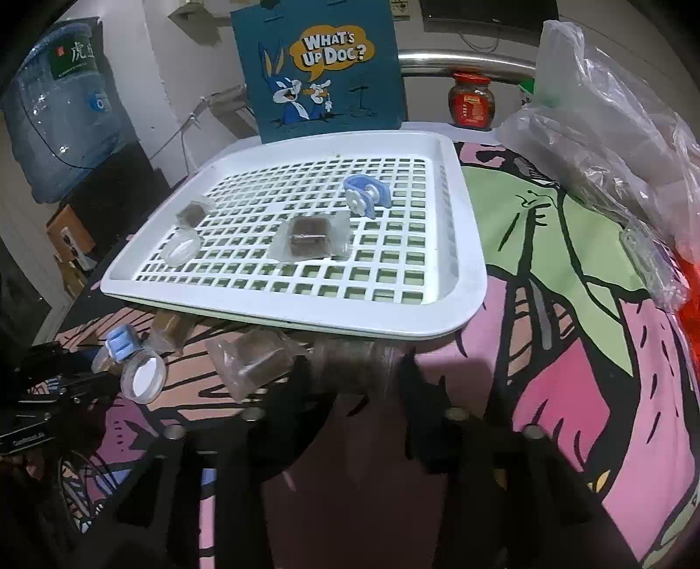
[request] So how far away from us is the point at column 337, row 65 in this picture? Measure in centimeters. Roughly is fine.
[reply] about 31 centimeters
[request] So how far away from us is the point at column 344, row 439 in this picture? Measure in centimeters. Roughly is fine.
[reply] about 11 centimeters
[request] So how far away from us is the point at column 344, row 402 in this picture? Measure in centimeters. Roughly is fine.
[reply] about 12 centimeters
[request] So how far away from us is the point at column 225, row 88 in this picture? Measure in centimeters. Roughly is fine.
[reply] about 47 centimeters
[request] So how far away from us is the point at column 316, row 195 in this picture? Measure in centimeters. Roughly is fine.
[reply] about 24 centimeters
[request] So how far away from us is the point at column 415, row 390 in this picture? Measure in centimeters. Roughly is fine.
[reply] about 9 centimeters
